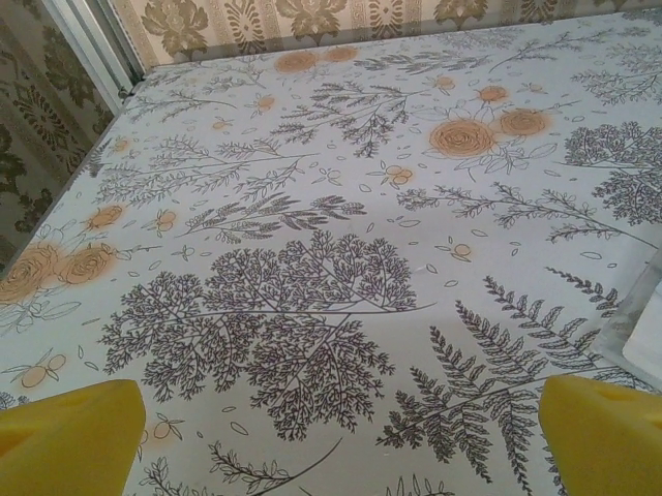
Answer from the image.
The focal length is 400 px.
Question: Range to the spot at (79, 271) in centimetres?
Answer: I'd estimate 23 cm.

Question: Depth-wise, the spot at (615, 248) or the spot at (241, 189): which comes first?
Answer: Closer: the spot at (615, 248)

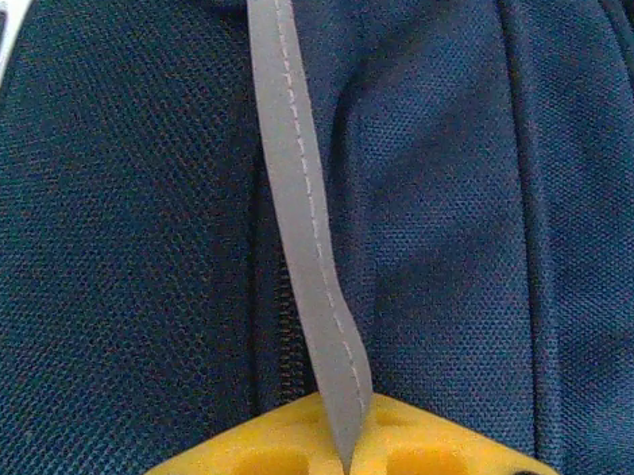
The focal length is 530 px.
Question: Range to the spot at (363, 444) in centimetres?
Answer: I'd estimate 7 cm.

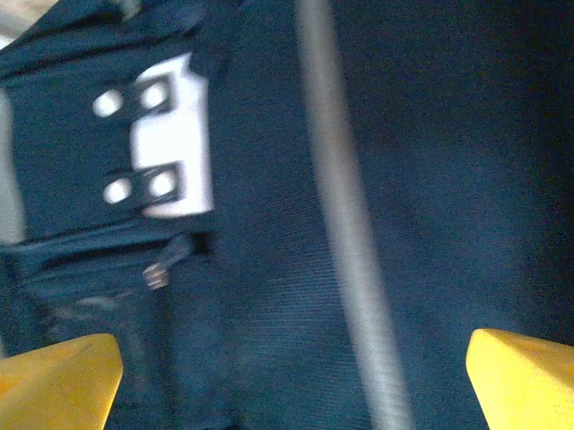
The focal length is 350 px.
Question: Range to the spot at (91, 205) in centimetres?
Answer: I'd estimate 23 cm.

